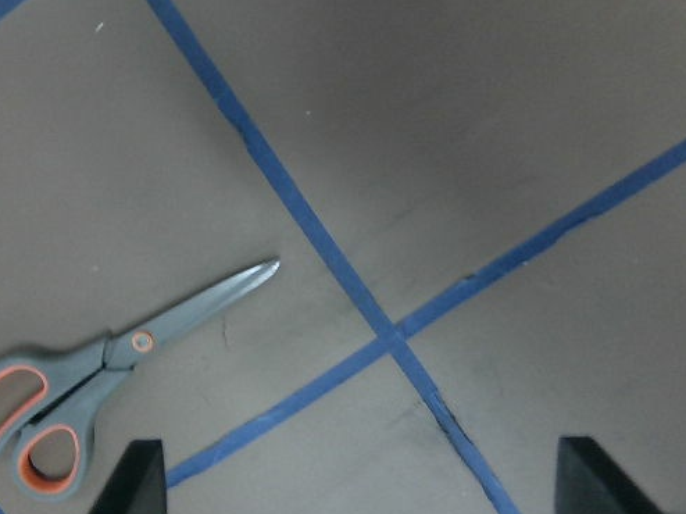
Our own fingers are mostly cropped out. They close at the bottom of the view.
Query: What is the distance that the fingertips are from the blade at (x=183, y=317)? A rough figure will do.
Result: 0.18 meters
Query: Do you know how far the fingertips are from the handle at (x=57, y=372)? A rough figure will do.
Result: 0.22 meters
